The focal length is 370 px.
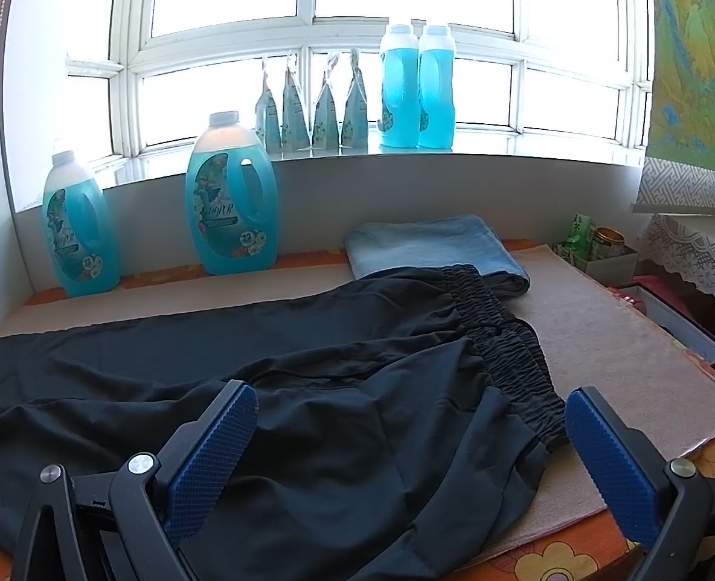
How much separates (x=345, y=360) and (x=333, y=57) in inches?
25.71

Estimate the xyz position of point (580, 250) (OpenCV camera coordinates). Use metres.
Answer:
(0.485, -0.086, 0.708)

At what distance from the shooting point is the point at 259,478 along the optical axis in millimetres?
251

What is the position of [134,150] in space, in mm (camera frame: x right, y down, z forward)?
(-883, -523, 1189)

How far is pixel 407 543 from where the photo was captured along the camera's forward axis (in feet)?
0.660

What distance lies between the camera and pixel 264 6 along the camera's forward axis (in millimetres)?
1053

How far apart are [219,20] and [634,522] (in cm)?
156.4

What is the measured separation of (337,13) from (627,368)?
1438 millimetres

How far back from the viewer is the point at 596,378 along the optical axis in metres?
0.348

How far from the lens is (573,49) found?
124.5 cm

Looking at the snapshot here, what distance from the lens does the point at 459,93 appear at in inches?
52.27

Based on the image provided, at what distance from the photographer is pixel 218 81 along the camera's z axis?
118.3cm

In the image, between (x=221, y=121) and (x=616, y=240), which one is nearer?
(x=221, y=121)

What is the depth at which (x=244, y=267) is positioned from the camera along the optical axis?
63.8cm

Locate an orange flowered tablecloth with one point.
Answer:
(558, 570)

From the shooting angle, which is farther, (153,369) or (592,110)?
(592,110)

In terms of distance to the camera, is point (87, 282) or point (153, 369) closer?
point (153, 369)

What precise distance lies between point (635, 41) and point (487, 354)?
6.536ft
